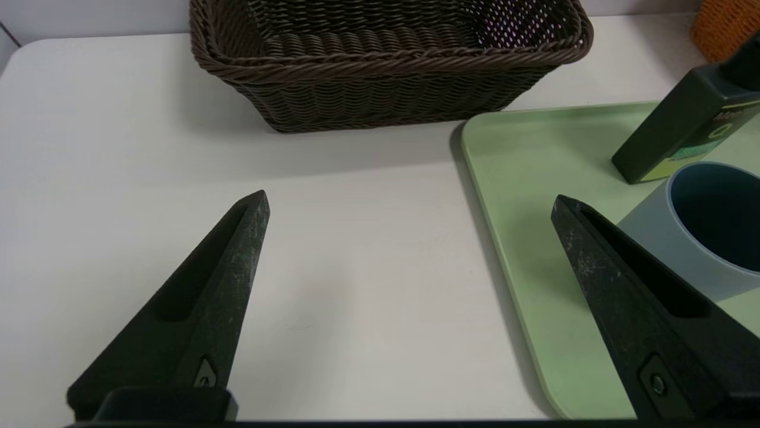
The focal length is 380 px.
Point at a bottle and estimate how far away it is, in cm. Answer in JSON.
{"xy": [711, 103], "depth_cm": 25.8}
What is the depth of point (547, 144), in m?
0.36
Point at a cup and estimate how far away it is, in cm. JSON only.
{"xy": [713, 204], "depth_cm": 23.3}
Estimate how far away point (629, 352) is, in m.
0.09
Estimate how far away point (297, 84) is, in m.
0.27
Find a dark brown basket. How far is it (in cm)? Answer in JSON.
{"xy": [336, 64], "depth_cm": 25.4}
